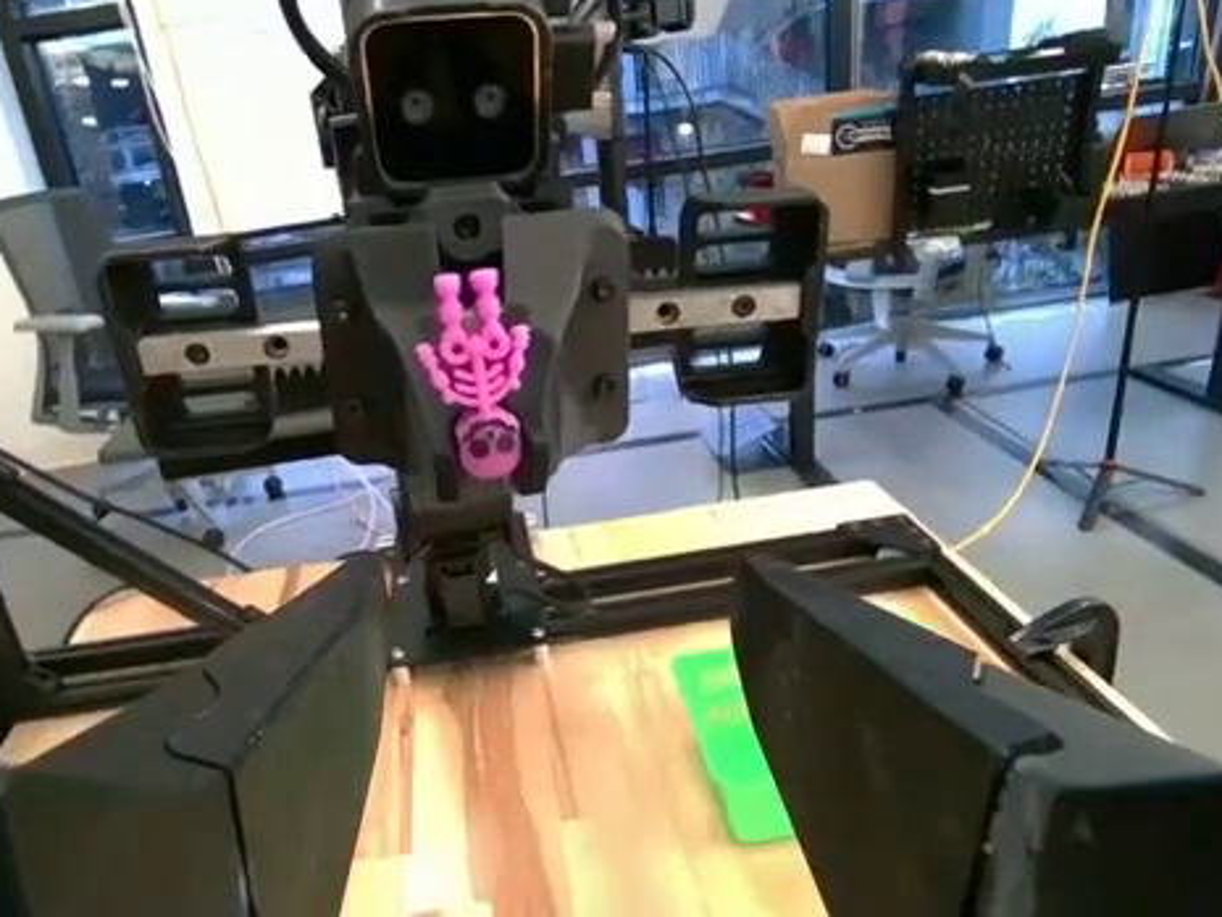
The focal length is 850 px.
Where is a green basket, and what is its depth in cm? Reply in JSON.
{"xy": [705, 671], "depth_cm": 55.6}
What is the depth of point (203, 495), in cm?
309.1
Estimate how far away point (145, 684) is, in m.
0.657
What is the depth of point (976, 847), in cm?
6.1
